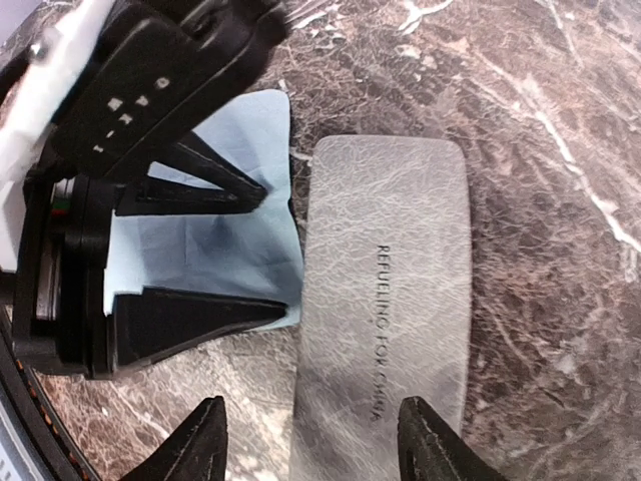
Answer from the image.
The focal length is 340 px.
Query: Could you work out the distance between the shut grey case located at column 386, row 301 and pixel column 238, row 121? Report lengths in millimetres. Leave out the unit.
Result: 133
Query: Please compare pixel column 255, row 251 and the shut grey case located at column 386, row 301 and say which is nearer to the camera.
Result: shut grey case located at column 386, row 301
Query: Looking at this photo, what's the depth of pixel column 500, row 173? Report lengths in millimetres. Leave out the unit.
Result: 163
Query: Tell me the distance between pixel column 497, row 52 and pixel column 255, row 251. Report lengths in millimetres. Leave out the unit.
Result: 198
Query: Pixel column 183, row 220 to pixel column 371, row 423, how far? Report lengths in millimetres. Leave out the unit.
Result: 138
